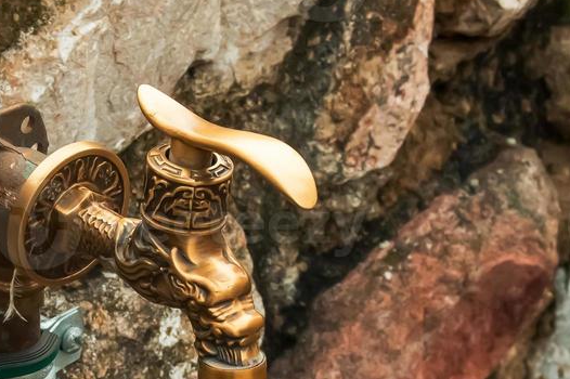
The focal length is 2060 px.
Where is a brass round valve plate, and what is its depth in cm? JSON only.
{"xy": [43, 205], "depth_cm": 82.2}
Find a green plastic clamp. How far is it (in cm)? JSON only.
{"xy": [1, 373], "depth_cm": 85.0}
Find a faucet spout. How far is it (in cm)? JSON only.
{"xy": [166, 237], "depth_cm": 79.0}
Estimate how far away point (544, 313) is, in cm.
127.0
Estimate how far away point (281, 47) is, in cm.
106.8
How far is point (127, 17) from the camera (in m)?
0.974
